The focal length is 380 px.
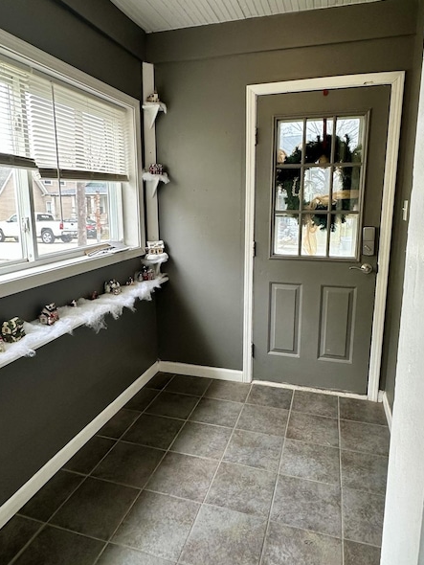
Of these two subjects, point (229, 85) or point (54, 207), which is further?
point (229, 85)

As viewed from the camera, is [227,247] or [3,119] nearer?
[3,119]

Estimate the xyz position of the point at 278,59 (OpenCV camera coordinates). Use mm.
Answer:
(442, -1493, 2473)

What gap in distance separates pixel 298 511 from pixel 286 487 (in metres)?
0.15

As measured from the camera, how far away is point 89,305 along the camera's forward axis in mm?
2169

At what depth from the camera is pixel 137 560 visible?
1.55 metres

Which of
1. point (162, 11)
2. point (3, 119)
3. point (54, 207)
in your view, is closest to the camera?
point (3, 119)

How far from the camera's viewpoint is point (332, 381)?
111 inches

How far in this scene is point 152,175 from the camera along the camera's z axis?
8.86 ft

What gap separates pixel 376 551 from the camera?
1.59 meters

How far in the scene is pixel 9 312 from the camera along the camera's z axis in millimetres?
1714

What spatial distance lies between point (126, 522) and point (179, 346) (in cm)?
149

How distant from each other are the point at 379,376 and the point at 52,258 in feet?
7.53

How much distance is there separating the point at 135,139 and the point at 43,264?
1195 mm

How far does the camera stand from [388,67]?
7.60 feet

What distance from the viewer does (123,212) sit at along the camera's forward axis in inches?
107

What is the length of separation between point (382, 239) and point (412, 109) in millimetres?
800

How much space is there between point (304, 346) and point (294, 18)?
222cm

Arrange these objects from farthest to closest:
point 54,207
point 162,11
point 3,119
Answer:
point 162,11, point 54,207, point 3,119

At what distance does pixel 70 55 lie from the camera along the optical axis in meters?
1.97

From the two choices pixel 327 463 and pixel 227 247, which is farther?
pixel 227 247

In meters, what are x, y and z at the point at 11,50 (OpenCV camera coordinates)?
(-0.87, -1.01, 1.59)

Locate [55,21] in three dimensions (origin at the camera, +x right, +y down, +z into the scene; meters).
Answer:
(-0.79, -1.32, 1.85)
